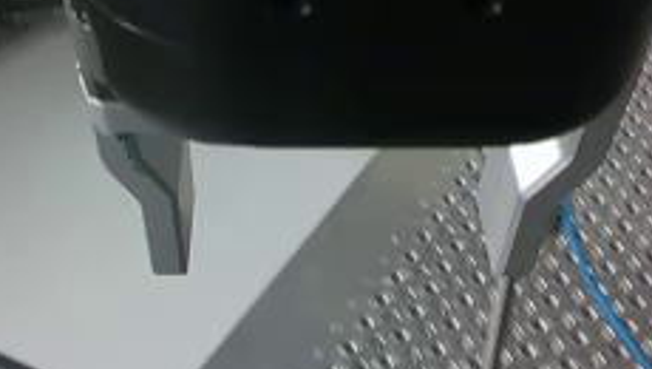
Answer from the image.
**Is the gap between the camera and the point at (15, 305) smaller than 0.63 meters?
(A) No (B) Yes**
A

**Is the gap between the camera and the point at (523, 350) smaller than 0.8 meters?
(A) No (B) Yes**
B

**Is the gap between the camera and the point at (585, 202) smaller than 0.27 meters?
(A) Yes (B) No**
B

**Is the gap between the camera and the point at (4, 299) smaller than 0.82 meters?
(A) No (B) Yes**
A

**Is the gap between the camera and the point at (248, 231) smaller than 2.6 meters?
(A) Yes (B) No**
A

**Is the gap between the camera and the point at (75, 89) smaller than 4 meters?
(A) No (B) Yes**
B

